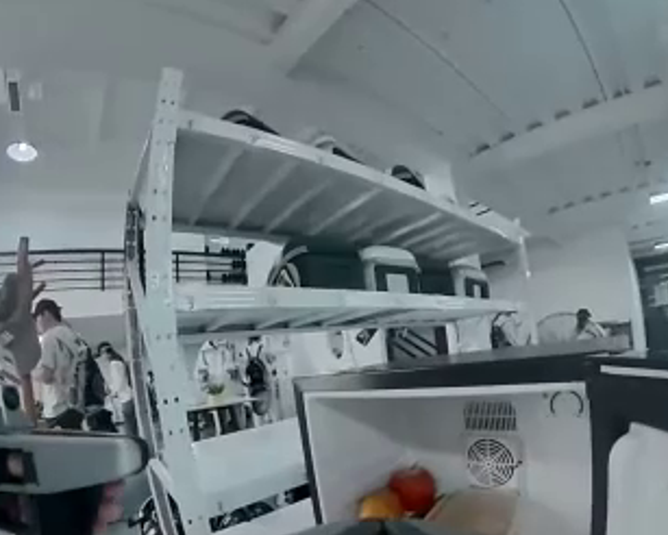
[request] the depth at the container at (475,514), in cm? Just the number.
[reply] 34.4
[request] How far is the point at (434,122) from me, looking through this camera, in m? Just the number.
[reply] 2.448
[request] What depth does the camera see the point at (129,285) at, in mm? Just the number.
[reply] 1100
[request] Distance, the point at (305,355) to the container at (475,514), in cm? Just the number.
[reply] 474.1
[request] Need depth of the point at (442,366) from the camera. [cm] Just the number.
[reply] 29.5
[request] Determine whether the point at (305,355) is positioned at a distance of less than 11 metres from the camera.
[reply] yes
